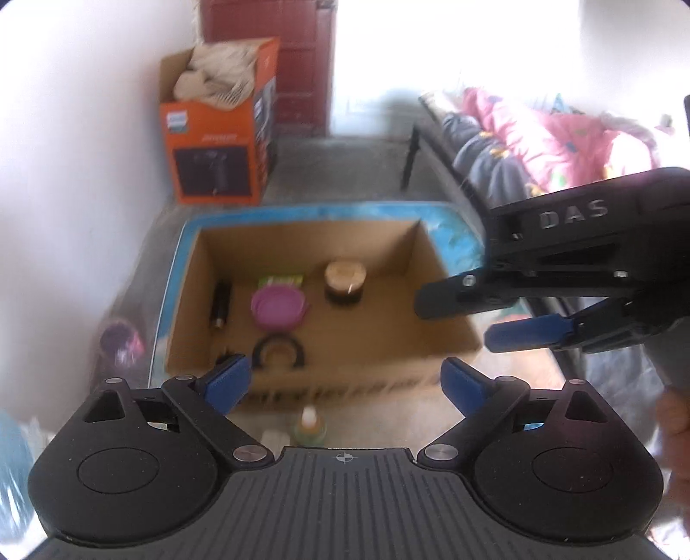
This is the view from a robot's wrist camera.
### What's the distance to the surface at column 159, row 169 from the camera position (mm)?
1232 mm

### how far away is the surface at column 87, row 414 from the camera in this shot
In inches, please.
2.4 in

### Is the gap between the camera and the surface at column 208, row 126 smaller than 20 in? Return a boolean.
false

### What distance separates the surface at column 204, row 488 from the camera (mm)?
47 mm

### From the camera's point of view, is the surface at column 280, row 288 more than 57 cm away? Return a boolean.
false

